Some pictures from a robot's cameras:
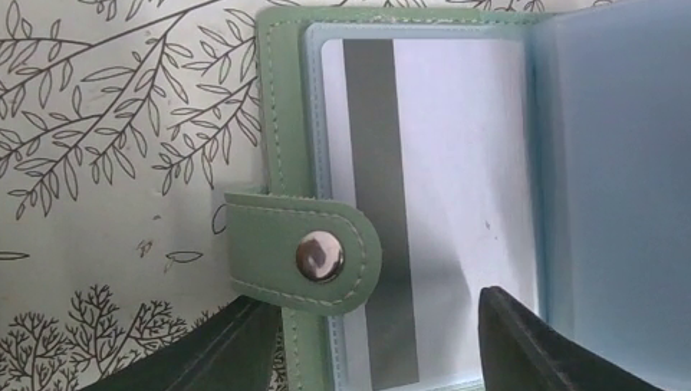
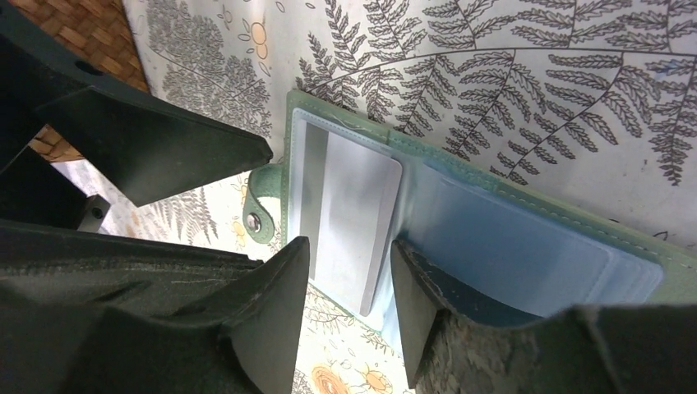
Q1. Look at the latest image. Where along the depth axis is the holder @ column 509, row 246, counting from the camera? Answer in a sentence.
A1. The camera is separated from the holder @ column 509, row 246 by 0.115 meters.

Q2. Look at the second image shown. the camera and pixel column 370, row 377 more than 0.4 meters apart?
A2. Nope

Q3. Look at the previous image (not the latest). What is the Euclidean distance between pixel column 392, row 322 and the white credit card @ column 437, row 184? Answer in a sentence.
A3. A string stretched from pixel column 392, row 322 to the white credit card @ column 437, row 184 would measure 0.036 meters.

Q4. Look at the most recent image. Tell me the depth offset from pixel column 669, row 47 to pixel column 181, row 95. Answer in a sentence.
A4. From the viewpoint, pixel column 181, row 95 is farther than pixel column 669, row 47 by approximately 0.157 meters.

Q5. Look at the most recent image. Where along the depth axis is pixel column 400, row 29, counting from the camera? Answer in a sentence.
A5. The distance from the camera to pixel column 400, row 29 is 0.118 meters.

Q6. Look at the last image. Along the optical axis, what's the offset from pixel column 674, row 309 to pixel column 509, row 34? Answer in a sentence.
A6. Relative to the camera, pixel column 509, row 34 is deeper than pixel column 674, row 309 by 0.065 meters.

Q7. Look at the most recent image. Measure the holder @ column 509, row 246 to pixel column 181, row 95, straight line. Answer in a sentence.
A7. Going straight from the holder @ column 509, row 246 to pixel column 181, row 95 covers 0.221 meters.

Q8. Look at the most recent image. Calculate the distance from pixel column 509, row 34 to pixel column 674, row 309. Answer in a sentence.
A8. Pixel column 509, row 34 and pixel column 674, row 309 sit about 0.087 meters from each other.

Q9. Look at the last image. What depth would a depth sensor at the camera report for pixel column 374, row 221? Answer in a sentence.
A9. The distance from the camera to pixel column 374, row 221 is 0.151 meters.

